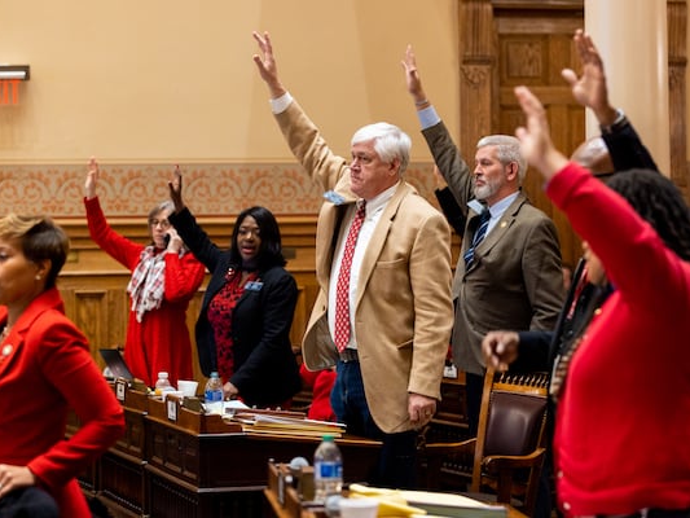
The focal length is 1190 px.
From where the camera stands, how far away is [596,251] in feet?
6.63

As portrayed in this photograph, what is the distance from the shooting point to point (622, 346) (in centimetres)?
215

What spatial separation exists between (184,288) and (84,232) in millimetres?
1432

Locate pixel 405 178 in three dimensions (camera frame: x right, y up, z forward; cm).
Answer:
(38, 50, 734)

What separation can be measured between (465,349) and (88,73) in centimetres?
357

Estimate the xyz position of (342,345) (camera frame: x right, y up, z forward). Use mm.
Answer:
(-9, -301, 4149)

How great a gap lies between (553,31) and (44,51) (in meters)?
3.19

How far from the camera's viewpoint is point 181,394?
15.7ft

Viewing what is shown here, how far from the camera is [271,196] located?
728cm

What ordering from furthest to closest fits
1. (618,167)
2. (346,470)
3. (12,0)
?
(12,0) → (346,470) → (618,167)

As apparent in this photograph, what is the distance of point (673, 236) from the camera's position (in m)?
2.22

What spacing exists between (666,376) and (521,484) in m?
1.94

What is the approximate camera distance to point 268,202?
7268 mm

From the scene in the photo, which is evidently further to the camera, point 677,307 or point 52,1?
point 52,1

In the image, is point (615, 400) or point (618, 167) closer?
point (615, 400)

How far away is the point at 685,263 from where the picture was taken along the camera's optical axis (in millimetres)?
2149

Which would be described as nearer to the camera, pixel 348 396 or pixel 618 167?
pixel 618 167

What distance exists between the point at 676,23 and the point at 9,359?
19.5ft

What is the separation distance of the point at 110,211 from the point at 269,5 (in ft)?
5.23

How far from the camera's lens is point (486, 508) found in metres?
2.75

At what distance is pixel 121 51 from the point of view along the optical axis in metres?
7.15

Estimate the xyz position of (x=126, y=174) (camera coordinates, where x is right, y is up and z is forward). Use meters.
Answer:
(-1.31, 0.51, 7.13)

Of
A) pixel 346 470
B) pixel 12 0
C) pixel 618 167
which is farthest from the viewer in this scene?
pixel 12 0
